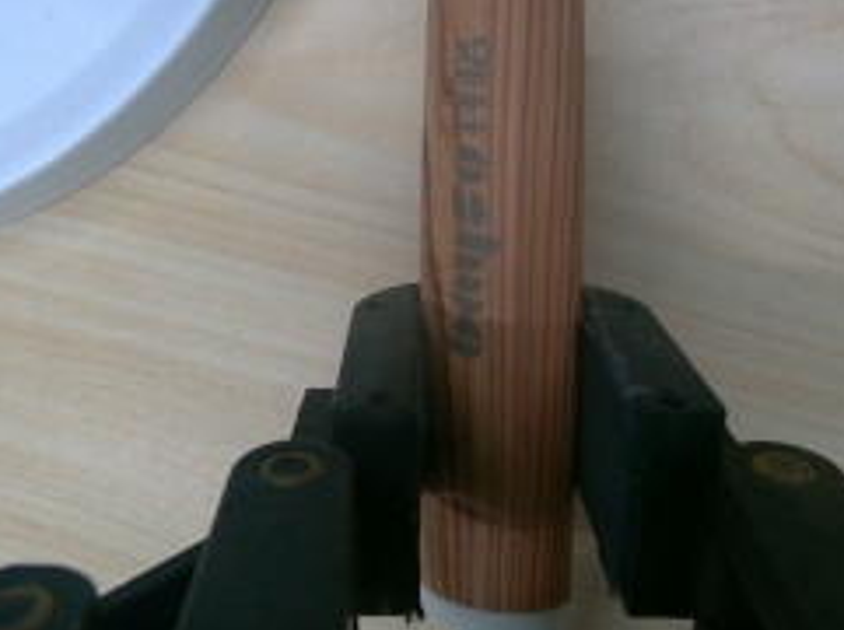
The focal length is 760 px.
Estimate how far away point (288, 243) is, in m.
0.137
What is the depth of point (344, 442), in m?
0.073
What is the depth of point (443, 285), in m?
0.088
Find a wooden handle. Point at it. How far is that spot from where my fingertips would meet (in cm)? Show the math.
Where the fingertips would meet: at (489, 359), depth ≈ 11.2 cm
Wooden handle: at (506, 50), depth ≈ 8.4 cm
Forward = object depth − fingertip depth = 8.4 − 11.2 = -2.8 cm
Right of the fingertips ≈ 0.0 cm
Down from the fingertips ≈ -3.6 cm
Total distance = √(forward² + right² + down²) = √((-2.8)² + 0.0² + (-3.6)²) = 4.6 cm
